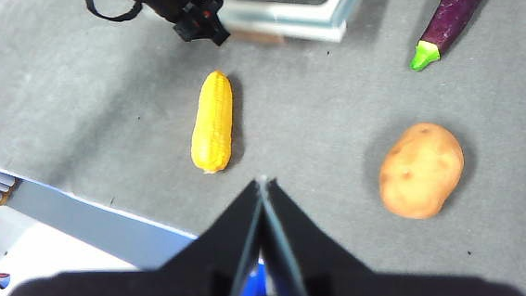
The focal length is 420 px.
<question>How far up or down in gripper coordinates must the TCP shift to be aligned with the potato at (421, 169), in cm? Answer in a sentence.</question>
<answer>In the gripper's own frame, the vertical correction needed to align with the potato at (421, 169) is 10.9 cm down.</answer>
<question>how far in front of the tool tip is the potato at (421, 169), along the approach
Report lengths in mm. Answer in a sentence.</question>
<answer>The along-axis distance from the fingertips to the potato at (421, 169) works out to 204 mm.</answer>
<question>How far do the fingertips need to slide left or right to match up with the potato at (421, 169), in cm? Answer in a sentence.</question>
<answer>Measured sideways from the fingers, the position of the potato at (421, 169) is 13.5 cm right.</answer>
